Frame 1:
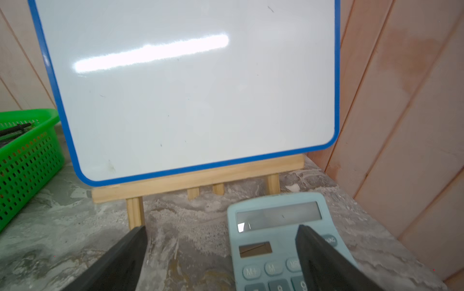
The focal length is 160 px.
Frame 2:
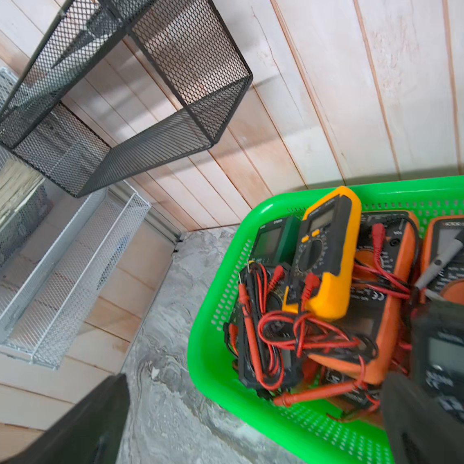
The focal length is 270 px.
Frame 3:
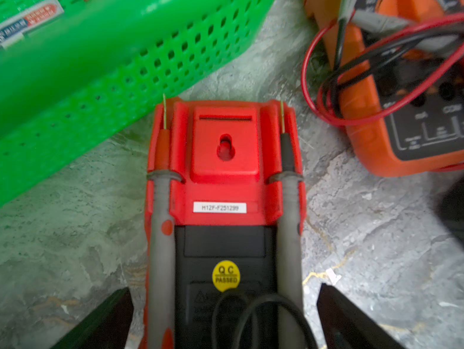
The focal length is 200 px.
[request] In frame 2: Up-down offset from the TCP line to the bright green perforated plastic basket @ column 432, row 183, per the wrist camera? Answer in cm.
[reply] Up 0.5 cm
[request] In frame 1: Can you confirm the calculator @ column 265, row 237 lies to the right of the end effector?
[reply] Yes
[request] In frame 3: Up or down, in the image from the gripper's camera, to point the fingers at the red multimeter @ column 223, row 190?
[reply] Up
